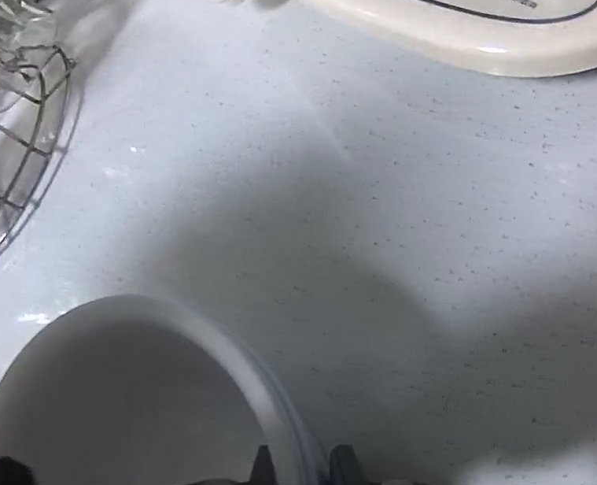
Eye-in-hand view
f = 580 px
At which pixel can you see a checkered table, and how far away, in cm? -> This photo doesn't show any checkered table.
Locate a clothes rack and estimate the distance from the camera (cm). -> The camera can't see the clothes rack from here.
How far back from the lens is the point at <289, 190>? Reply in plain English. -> From where the picture was taken, the point at <289, 190> is about 21.9 centimeters away.
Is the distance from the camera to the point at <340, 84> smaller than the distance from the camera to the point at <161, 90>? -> Yes
